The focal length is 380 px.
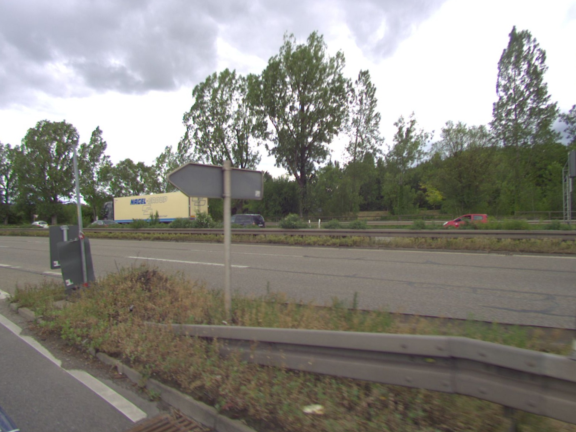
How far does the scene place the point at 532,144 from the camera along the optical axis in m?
37.3

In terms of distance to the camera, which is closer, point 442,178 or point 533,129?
point 533,129

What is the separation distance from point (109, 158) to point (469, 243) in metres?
78.6

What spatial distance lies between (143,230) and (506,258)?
22265 mm

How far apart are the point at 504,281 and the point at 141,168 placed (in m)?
70.8

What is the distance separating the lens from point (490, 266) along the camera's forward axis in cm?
1020

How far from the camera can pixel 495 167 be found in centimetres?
3641

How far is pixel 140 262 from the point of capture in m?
12.9

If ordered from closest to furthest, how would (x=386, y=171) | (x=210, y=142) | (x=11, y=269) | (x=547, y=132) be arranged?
(x=11, y=269) → (x=547, y=132) → (x=386, y=171) → (x=210, y=142)

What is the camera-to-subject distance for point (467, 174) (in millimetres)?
40104

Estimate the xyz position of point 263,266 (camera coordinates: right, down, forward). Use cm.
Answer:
(-73, 146, 1119)

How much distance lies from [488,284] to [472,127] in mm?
36087

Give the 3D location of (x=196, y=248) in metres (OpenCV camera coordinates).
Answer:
(-4.85, 1.63, 19.71)

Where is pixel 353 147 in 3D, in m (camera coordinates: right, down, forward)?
(7.61, -7.79, 43.72)

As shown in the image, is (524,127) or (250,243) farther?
(524,127)

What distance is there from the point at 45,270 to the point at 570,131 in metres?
39.9

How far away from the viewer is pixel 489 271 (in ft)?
31.0

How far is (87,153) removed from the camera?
73272 mm

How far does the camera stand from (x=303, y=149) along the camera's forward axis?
151ft

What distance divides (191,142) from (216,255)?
134ft

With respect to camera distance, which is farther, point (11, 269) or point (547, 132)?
point (547, 132)

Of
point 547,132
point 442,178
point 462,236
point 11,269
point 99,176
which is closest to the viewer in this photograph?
point 11,269

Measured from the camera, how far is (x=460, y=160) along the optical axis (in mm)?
38196
